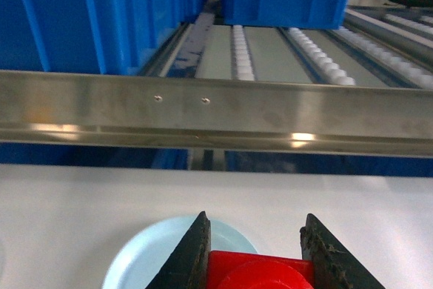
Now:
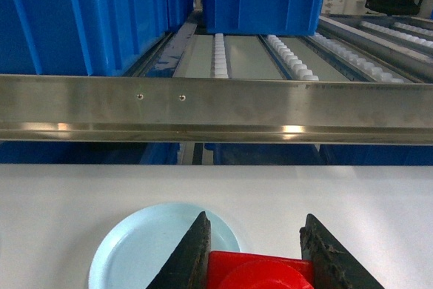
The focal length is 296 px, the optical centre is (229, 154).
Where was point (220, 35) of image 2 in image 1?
[239, 26]
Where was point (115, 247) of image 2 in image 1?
[127, 265]
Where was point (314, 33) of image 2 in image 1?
[339, 27]
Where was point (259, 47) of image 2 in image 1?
[280, 41]
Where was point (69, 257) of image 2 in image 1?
[78, 274]
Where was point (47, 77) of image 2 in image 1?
[55, 74]
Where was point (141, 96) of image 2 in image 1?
[159, 98]
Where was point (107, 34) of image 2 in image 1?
[123, 27]
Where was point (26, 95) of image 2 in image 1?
[32, 94]
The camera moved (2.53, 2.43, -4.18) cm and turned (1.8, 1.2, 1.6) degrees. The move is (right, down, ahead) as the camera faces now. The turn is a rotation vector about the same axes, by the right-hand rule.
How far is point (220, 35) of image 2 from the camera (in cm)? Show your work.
In image 1: (239, 26)
Lens distortion: small
Without the rotation = (239, 26) rotated by (-1.8, -1.2, -1.6) degrees = (229, 37)
Disparity in x = 229 - 220 = 9 px, too small to triangulate
Depth ≈ 80.8 cm
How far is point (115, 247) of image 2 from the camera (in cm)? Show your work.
In image 1: (127, 265)
Lens distortion: small
Without the rotation = (127, 265) rotated by (-1.8, -1.2, -1.6) degrees = (122, 280)
Disparity in y = 280 - 247 = 33 px
Pixels from centre = 280 - 154 = 126 px
Depth = (focal length × move down - pixels from centre × move ahead) / disparity = (296 × 2.43 - 126 × (-4.18)) / 33 = (719.28 - (-526.68)) / 33 = 1245.96 / 33 = 37.8 cm
